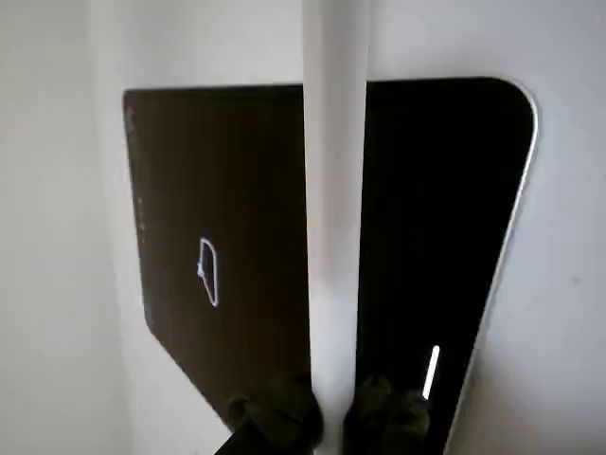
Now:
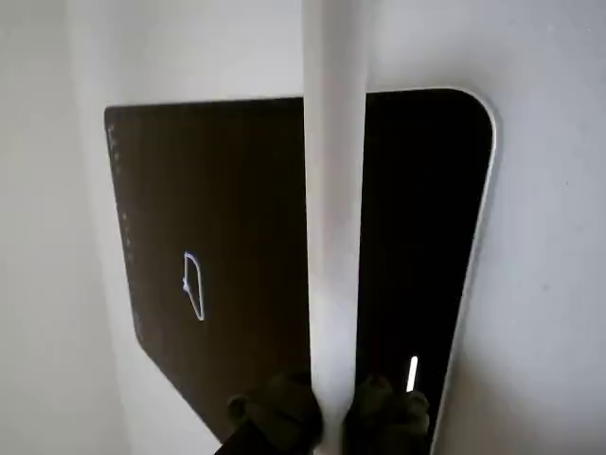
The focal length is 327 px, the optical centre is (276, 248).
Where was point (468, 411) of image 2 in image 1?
[485, 406]
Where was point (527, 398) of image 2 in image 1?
[549, 394]
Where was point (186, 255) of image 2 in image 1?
[202, 240]
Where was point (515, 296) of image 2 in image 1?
[544, 289]
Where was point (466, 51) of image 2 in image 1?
[506, 36]
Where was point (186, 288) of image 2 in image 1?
[200, 273]
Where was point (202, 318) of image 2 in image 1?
[215, 303]
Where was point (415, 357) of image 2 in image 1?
[437, 348]
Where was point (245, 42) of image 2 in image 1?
[271, 23]
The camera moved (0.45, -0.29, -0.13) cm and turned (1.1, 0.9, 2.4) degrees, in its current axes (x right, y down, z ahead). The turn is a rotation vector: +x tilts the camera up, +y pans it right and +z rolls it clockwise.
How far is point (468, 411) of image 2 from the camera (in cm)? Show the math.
Same point in image 1: (485, 406)
Lens distortion: small
Corrected for the turn = (485, 406) rotated by (-1.1, -0.9, -2.4) degrees = (486, 403)
Disparity in x = 486 - 468 = 18 px
Pixels from centre = 486 - 276 = 210 px
Depth = (focal length * move right - pixels from centre * move ahead) / disparity = (327 * 0.45 - 210 * (-0.13)) / 18 = (147.15 - (-27.3)) / 18 = 174.45 / 18 = 9.7 cm
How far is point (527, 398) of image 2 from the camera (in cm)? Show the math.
Same point in image 1: (549, 394)
Lens distortion: small
Corrected for the turn = (549, 394) rotated by (-1.1, -0.9, -2.4) degrees = (549, 388)
Disparity in x = 549 - 527 = 22 px
Pixels from centre = 549 - 276 = 273 px
Depth = (focal length * move right - pixels from centre * move ahead) / disparity = (327 * 0.45 - 273 * (-0.13)) / 22 = (147.15 - (-35.49)) / 22 = 182.64 / 22 = 8.3 cm
